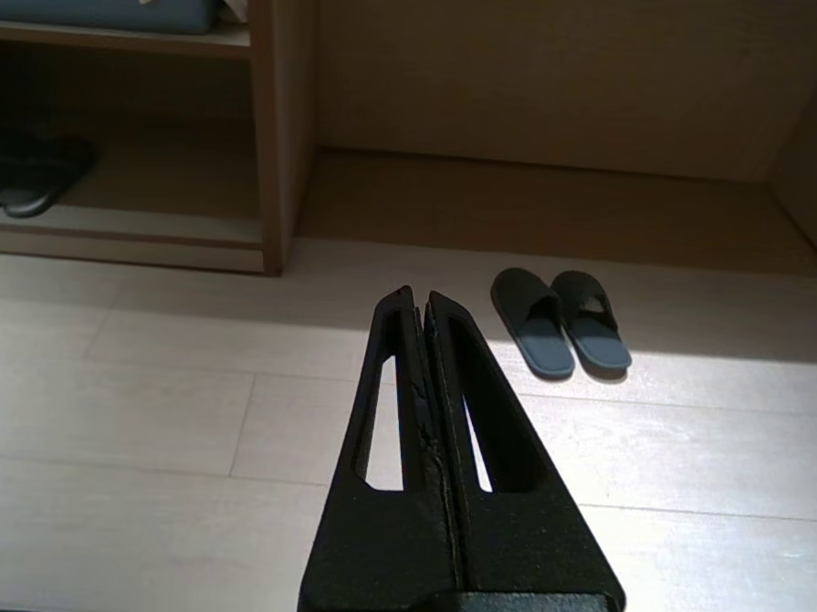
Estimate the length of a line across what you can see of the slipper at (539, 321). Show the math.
Physical size ≈ 10.2 cm
Edges: (513, 336), (560, 309)
Size in the image = √((560 - 513)² + (336 - 309)²) = 54 px
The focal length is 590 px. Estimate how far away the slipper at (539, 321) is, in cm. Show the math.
Depth = focal length · physical size / size in the image = 590 · 10.2 / 54 = 111.4 cm
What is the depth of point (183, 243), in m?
1.103
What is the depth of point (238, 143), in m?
1.346
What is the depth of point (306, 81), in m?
1.202
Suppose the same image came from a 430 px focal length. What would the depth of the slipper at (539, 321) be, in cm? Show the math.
Depth = focal length · physical size / size in the image = 430 · 10.2 / 54 = 81.2 cm
